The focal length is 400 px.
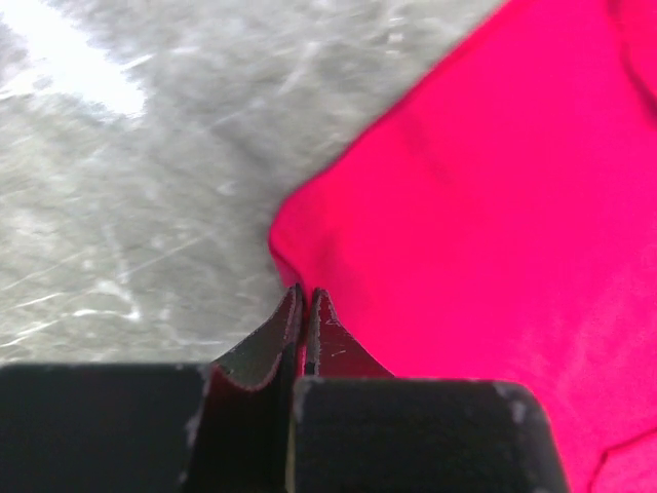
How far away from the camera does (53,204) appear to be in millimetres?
138

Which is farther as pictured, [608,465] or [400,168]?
[608,465]

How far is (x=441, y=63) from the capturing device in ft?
0.476

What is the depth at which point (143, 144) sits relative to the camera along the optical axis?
13.5cm

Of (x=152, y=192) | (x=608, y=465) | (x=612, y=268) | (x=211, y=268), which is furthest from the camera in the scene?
(x=608, y=465)

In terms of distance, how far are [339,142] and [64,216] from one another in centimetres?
10.2

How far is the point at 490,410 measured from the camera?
1.24 inches

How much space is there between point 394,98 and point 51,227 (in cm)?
13.2

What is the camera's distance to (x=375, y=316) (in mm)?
201

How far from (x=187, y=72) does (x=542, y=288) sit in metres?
0.205

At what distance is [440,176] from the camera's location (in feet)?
0.556

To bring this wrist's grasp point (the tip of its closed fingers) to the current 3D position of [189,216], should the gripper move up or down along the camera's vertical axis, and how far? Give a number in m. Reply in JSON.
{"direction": "up", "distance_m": 0.030}

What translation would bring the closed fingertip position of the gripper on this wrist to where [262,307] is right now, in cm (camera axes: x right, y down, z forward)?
(-2.4, 0.9, 3.4)

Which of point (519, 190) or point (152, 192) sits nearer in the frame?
point (152, 192)

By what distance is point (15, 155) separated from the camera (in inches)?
5.00

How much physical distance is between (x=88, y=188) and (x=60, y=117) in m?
0.024

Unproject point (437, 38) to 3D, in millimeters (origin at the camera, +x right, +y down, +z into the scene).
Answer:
(39, -74, 140)

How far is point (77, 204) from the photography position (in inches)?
5.49

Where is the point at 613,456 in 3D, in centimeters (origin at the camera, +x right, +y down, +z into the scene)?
(26.2, 18.9, 36.3)

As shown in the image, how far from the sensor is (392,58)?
14.0cm

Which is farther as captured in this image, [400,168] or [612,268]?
[612,268]

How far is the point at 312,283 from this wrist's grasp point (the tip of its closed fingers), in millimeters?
31

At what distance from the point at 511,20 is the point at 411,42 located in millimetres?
39

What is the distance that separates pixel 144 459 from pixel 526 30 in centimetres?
17.4

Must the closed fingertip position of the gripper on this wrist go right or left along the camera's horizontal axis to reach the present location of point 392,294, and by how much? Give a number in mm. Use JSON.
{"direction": "right", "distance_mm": 38}

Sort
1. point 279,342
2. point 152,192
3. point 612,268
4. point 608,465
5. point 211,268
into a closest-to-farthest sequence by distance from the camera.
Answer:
point 279,342 < point 152,192 < point 211,268 < point 612,268 < point 608,465

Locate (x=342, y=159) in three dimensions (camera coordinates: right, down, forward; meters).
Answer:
(0.006, -0.034, 0.155)
